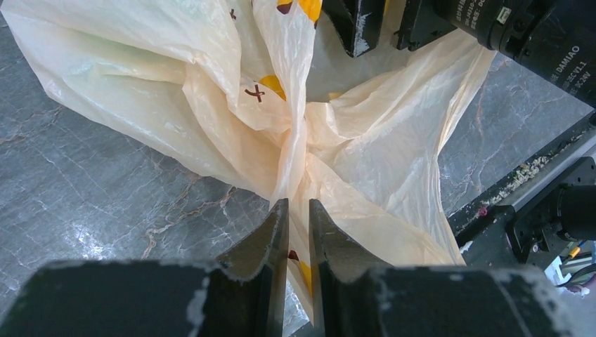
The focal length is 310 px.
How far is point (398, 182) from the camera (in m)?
0.263
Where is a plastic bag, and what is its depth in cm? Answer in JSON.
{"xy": [176, 91], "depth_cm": 18.9}
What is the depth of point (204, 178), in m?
0.203
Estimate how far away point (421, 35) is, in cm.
19.1
